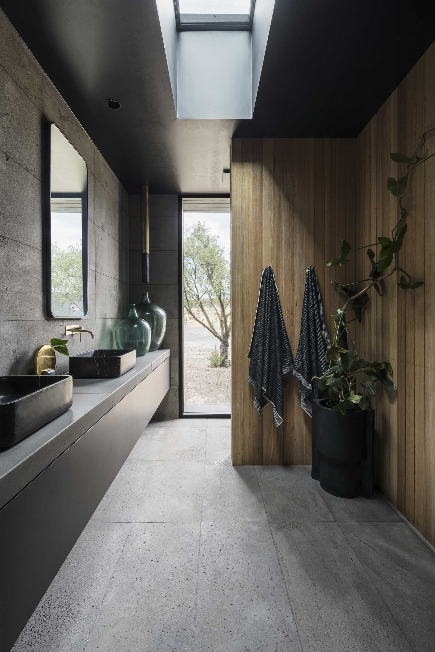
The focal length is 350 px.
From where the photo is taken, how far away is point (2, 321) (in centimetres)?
142

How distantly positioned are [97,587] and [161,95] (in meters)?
2.47

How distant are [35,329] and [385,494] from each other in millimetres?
2182

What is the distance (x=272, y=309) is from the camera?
8.24ft

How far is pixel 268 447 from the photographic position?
2.55 m

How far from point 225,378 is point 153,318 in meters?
1.10

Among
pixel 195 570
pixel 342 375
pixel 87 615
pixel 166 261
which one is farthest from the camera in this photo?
pixel 166 261

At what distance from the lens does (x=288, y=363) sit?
246 centimetres

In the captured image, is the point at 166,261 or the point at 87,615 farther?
the point at 166,261

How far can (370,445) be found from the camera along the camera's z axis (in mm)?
2020

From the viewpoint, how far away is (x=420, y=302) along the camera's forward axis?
1.76 meters

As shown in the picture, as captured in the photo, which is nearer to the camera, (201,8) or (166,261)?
(201,8)

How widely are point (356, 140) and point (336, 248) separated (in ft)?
2.57

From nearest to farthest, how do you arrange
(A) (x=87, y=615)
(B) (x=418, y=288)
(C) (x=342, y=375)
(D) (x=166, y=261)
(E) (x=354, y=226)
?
(A) (x=87, y=615), (B) (x=418, y=288), (C) (x=342, y=375), (E) (x=354, y=226), (D) (x=166, y=261)

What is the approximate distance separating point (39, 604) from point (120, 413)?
2.51 ft

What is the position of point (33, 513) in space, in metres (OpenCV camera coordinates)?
(-0.46, 0.47, 0.87)

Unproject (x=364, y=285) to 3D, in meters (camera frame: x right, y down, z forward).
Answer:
(1.01, -0.28, 2.37)

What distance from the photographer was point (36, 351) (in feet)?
5.52

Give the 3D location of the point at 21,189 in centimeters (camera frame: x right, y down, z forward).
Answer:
(-88, -61, 155)

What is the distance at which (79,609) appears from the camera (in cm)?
128

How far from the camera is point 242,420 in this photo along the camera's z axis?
8.39 ft

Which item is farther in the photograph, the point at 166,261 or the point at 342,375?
the point at 166,261

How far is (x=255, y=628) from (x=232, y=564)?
0.31 metres
